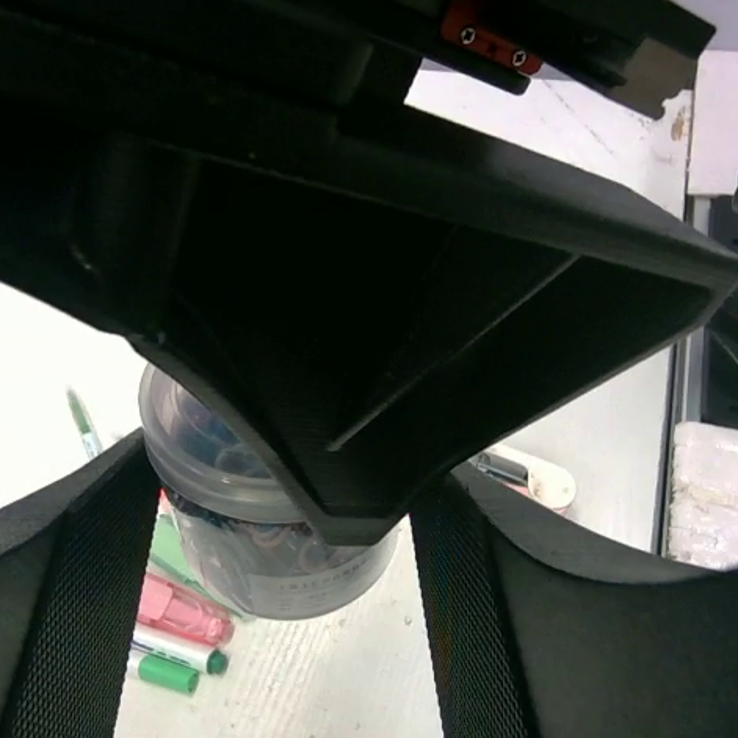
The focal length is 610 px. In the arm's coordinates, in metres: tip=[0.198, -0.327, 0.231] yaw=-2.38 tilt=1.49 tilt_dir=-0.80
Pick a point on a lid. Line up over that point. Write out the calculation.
Lid: pixel (196, 455)
Going straight down, the gripper lands at: (361, 661)
Gap right in the image ≈ -0.008 m
Gap up in the image ≈ -0.013 m (as if seen from straight overhead; perspective puts the point's pixel above the landing spot)
Image right, in the arm's axes = (cos(yaw), sin(yaw)) = (cos(-2.38), sin(-2.38)) = (-0.724, -0.690)
Image up, in the arm's axes = (-sin(yaw), cos(yaw)) = (0.690, -0.724)
Move = gap right × image right + gap up × image up = -0.008 × (-0.724, -0.690) + (-0.013) × (0.690, -0.724) = (-0.003, 0.015) m
Target = tip + move = (0.198, -0.327) + (-0.003, 0.015) = (0.195, -0.312) m
Distance to move = √((-0.003)² + 0.015²) = 0.015 m
Lined up before the move (within 0.02 m)? 0.015 < 0.02, so yes
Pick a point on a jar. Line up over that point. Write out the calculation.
Jar: pixel (256, 553)
Going straight down, the gripper lands at: (361, 661)
Gap right in the image ≈ -0.001 m
Gap up in the image ≈ -0.025 m (as if seen from straight overhead; perspective puts the point's pixel above the landing spot)
Image right, in the arm's axes = (cos(yaw), sin(yaw)) = (cos(-2.38), sin(-2.38)) = (-0.724, -0.690)
Image up, in the arm's axes = (-sin(yaw), cos(yaw)) = (0.690, -0.724)
Move = gap right × image right + gap up × image up = -0.001 × (-0.724, -0.690) + (-0.025) × (0.690, -0.724) = (-0.017, 0.019) m
Target = tip + move = (0.198, -0.327) + (-0.017, 0.019) = (0.181, -0.308) m
Distance to move = √((-0.017)² + 0.019²) = 0.025 m
Lined up before the move (within 0.02 m)? 0.025 ≥ 0.02, so no
